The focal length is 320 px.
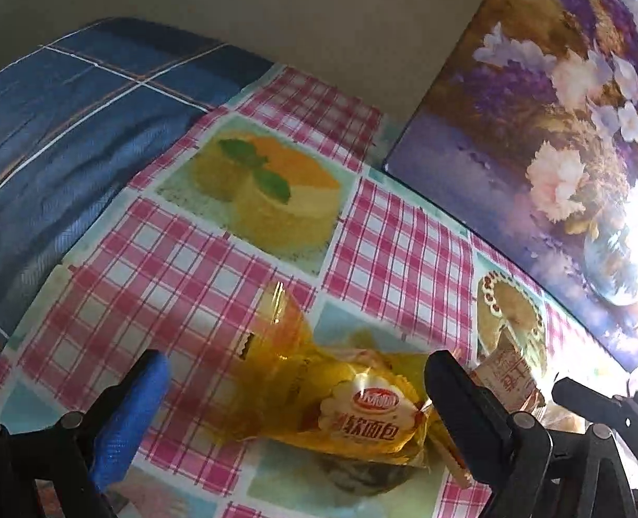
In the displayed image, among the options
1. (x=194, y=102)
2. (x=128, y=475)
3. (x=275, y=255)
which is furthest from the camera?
(x=194, y=102)

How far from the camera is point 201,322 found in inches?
5.99

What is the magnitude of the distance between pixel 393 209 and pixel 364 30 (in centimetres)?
21.6

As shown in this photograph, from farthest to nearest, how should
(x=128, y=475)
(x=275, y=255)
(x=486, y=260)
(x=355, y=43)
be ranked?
(x=355, y=43), (x=486, y=260), (x=275, y=255), (x=128, y=475)

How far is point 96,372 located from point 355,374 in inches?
4.63

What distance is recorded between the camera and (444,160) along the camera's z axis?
260 millimetres

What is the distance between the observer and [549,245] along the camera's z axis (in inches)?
10.86

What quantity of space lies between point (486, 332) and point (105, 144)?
1.054 ft

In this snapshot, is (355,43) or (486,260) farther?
(355,43)

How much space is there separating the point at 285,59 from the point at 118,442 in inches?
15.30

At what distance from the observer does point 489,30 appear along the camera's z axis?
186 millimetres

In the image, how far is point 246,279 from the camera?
0.174 meters

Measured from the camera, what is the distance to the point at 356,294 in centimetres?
19.7

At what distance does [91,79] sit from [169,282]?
23.1 cm

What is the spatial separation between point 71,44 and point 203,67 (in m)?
0.185

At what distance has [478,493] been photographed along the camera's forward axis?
155 mm

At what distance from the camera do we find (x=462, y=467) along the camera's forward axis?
137 millimetres

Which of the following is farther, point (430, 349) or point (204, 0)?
point (204, 0)

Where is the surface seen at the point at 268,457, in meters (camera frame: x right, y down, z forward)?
(-0.022, 0.094, 0.130)

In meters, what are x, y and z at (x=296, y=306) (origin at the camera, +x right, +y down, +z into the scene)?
(-0.013, 0.026, 0.176)

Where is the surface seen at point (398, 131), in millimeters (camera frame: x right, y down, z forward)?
(90, -141, 332)

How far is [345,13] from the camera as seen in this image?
28.1 centimetres

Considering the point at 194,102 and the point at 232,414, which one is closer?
the point at 232,414
